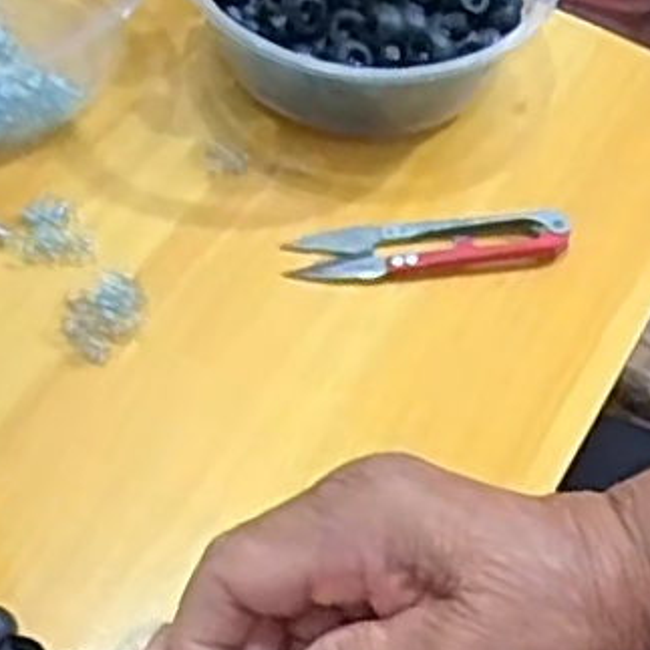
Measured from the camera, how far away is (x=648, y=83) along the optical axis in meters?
0.510

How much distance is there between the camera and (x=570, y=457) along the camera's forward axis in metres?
0.425

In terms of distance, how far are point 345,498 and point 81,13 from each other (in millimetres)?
278

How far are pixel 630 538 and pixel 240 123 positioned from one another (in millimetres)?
236

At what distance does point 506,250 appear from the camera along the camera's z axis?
0.443m

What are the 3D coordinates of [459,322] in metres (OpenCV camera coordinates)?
(0.048, -0.001, 0.434)

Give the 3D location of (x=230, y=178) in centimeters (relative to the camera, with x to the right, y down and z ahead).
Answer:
(-3.5, -5.4, 46.1)

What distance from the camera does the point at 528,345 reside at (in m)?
0.433

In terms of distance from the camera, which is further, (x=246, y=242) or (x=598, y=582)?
(x=246, y=242)

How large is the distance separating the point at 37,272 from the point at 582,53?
240 millimetres

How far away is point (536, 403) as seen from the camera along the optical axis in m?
0.428

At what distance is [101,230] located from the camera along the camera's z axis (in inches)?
17.54

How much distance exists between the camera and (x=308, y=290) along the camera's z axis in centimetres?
43.8

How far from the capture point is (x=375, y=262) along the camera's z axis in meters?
0.440

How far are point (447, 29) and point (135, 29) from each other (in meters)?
0.140

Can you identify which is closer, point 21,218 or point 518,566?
point 518,566

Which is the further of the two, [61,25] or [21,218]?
[61,25]

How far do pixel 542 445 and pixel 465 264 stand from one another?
7.1 centimetres

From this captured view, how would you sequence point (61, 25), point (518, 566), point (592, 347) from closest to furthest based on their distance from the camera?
point (518, 566) < point (592, 347) < point (61, 25)

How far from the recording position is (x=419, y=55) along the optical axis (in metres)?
0.434

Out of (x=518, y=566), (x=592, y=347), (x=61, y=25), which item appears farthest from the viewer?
(x=61, y=25)

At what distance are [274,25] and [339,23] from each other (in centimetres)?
2.5

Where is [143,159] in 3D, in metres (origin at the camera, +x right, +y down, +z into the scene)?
(-0.067, -0.061, 0.464)
